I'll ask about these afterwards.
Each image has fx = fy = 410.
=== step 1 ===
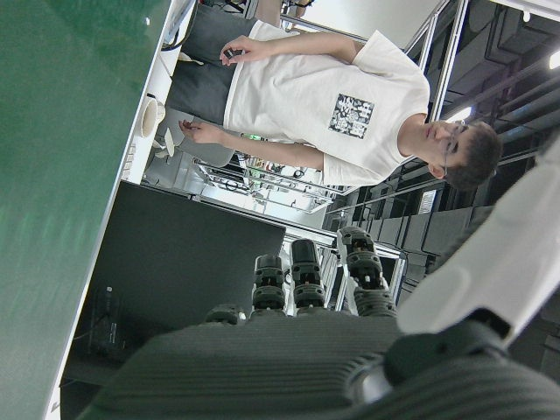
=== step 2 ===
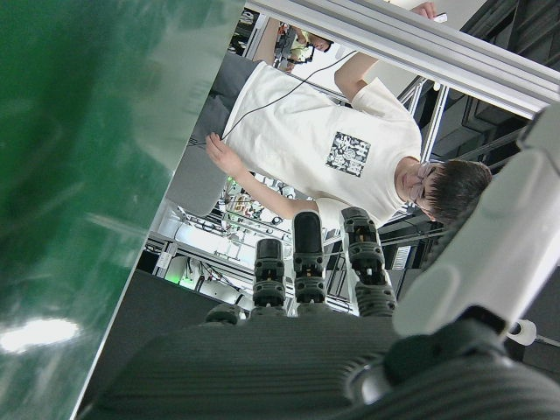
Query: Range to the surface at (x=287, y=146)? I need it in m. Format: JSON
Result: {"answer_m": 1.305}
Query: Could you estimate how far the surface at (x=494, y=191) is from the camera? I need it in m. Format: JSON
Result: {"answer_m": 0.077}
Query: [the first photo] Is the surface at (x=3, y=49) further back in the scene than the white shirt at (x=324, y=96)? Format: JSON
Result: {"answer": false}
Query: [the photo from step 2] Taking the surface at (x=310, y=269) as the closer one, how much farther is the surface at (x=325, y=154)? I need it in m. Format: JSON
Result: {"answer_m": 1.071}
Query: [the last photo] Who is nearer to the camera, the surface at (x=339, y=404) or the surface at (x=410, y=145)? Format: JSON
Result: {"answer": "surface at (x=339, y=404)"}
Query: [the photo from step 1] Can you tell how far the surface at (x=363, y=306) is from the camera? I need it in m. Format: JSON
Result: {"answer_m": 0.189}
